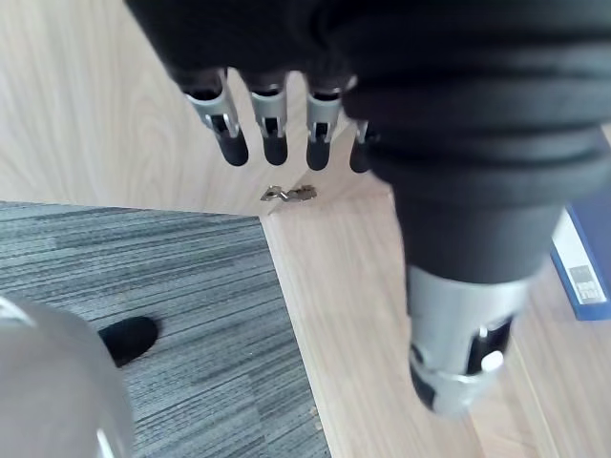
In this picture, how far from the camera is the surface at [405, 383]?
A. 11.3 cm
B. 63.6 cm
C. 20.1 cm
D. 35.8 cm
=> B
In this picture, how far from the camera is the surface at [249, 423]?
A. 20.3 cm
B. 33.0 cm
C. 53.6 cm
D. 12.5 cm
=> C
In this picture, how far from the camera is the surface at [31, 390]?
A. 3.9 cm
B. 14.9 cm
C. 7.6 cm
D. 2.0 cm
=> B
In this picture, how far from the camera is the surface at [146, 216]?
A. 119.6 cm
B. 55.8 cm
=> B
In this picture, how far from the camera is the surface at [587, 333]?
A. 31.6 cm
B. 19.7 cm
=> A
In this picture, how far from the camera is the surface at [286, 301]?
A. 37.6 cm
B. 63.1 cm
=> B
